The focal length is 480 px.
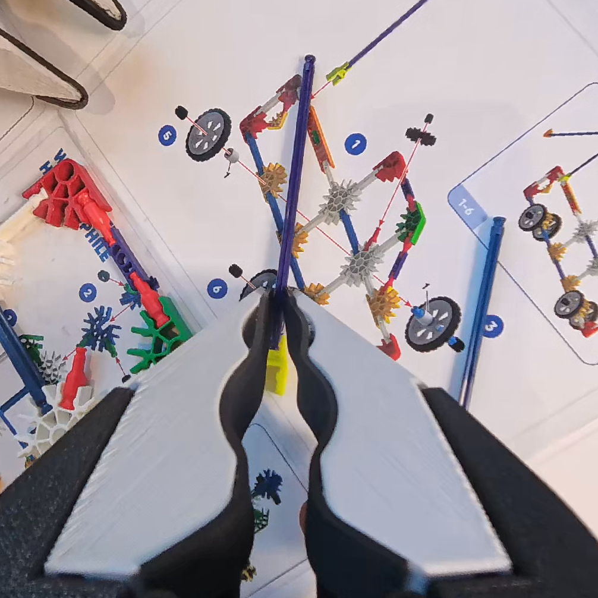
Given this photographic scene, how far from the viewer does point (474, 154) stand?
152 millimetres

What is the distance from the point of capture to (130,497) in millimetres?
70

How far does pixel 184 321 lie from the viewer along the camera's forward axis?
0.16 m

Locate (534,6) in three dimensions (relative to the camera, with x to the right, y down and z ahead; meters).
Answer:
(0.069, -0.084, 0.152)

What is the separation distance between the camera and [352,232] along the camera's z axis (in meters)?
0.16

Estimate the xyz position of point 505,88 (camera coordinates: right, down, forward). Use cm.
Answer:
(6.1, -6.2, 15.2)

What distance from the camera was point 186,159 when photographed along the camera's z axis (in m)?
0.17

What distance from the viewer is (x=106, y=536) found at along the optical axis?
0.209ft

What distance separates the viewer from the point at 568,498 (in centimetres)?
13.5

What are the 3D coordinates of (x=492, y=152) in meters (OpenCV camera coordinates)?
(0.058, -0.043, 0.151)

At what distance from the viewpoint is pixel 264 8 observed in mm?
168

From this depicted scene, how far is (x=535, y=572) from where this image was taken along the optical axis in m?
0.06
